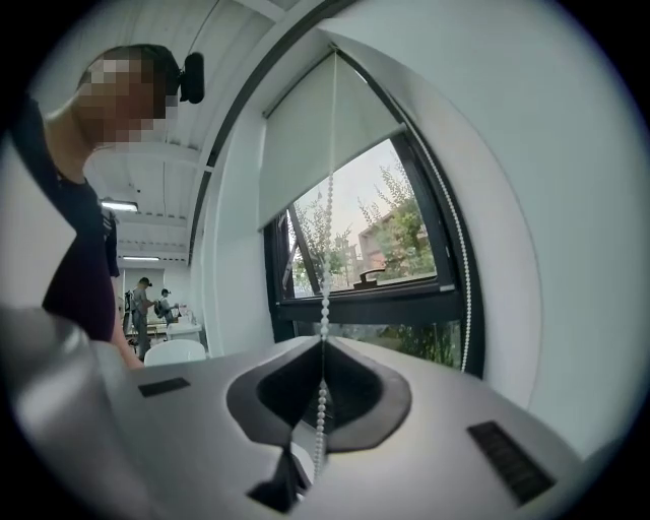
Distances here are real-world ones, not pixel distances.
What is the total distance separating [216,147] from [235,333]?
197.4 centimetres

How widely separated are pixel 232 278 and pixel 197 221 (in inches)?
117.67

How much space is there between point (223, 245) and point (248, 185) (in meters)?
0.381

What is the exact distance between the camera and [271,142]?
792mm

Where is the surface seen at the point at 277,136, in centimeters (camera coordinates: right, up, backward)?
(-29.6, 75.8, -75.3)

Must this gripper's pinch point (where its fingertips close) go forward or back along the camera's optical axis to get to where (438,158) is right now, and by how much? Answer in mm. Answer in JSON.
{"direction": "forward", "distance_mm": 151}

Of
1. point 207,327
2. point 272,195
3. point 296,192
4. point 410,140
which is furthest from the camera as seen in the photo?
point 207,327

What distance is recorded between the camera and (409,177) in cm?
34.0

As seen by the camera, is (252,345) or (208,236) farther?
(208,236)

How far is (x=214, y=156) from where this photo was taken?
1.406m

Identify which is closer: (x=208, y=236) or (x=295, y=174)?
(x=295, y=174)

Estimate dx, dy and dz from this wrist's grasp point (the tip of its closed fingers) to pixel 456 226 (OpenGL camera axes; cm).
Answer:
(26.5, 12.1, -14.0)

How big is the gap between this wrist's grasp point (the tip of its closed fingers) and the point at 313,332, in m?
0.823

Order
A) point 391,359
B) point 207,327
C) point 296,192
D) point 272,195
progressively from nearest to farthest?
point 391,359, point 296,192, point 272,195, point 207,327

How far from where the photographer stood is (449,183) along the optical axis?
0.247 metres

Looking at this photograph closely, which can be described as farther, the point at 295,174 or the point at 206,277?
the point at 206,277

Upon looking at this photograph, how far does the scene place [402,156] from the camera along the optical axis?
1.152ft

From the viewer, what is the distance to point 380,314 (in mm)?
403

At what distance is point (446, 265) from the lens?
0.286 metres

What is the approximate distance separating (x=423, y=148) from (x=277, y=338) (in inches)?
35.44

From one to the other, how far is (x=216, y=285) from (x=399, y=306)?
668mm

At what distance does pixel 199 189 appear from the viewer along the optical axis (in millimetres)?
1729

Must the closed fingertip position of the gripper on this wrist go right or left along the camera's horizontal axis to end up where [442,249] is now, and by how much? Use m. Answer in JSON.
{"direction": "right", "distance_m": 0.264}

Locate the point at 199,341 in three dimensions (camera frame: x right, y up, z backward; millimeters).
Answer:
(-1804, -1143, -1653)

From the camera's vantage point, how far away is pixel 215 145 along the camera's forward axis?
1259mm

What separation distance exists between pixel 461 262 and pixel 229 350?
0.804 m

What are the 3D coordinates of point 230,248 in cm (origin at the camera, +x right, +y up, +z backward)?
(-43.5, 5.9, -62.3)
